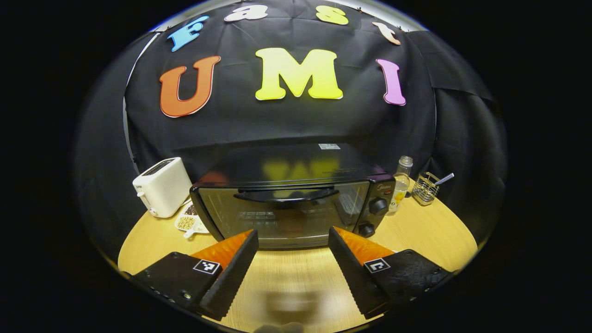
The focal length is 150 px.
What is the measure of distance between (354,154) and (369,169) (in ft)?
0.256

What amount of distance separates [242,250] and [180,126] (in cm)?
57.9

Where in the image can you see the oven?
(286,203)

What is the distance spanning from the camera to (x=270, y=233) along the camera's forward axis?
23.8 cm

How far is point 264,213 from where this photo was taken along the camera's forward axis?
0.211 metres

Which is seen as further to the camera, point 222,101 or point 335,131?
point 335,131

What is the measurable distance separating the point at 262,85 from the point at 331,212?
512mm

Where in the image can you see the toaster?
(162, 186)

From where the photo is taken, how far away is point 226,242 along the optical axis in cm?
10.7

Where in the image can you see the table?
[416, 236]

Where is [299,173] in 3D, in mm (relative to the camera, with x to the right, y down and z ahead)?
(8, 7, 215)

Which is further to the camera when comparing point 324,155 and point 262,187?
point 324,155

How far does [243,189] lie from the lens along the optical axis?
184 mm

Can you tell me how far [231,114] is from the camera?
1.516ft

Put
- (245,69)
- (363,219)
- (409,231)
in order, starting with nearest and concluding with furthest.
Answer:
1. (363,219)
2. (409,231)
3. (245,69)

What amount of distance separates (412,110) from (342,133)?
1.476 feet

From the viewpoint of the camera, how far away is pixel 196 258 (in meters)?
0.066

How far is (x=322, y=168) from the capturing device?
0.748 feet

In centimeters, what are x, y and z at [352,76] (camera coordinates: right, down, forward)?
(23.9, -43.9, 46.4)

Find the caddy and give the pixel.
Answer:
[425,188]

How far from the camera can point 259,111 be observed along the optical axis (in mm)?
482
